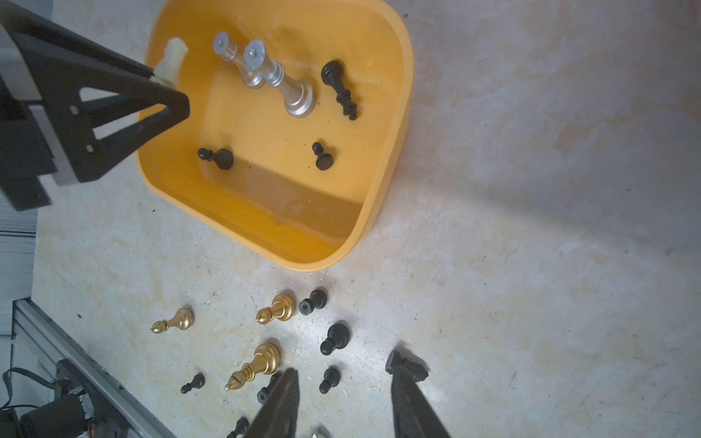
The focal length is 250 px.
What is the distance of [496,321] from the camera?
0.180 meters

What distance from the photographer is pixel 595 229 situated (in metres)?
0.157

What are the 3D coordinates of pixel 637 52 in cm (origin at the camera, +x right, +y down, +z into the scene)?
(17.5, -10.0, 14.8)

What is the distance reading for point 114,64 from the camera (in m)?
0.128

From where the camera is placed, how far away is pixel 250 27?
22.5cm

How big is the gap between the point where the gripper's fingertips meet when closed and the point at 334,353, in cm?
14.9

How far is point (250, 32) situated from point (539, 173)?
27.1 cm

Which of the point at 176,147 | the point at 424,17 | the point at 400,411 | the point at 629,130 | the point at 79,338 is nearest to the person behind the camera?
the point at 400,411

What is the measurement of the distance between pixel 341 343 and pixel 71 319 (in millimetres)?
517

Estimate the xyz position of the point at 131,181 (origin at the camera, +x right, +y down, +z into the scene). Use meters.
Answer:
(-0.303, -0.063, 0.346)

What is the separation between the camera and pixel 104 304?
382 millimetres

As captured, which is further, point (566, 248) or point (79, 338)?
point (79, 338)

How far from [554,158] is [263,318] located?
0.250 meters

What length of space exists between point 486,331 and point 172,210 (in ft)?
1.196

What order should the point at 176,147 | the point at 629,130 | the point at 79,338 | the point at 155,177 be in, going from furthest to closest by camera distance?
the point at 79,338 → the point at 176,147 → the point at 155,177 → the point at 629,130

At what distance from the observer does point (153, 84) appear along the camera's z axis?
0.471 ft

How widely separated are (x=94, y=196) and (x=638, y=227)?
0.620m

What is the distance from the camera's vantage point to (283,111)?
0.242 meters

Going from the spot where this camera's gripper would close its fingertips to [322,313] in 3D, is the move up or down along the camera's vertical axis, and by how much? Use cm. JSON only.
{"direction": "down", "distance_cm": 2.5}

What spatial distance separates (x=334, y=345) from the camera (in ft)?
0.678

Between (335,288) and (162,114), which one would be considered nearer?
(162,114)

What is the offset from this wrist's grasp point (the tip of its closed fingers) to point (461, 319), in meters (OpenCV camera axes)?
(0.088, 0.014, 0.094)

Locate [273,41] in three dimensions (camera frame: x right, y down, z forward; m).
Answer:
(-0.066, -0.158, 0.221)

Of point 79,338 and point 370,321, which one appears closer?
point 370,321

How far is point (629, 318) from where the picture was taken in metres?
0.153

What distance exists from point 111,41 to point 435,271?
522 mm

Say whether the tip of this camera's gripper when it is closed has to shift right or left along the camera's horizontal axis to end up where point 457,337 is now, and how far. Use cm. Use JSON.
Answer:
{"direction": "right", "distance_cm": 8.5}
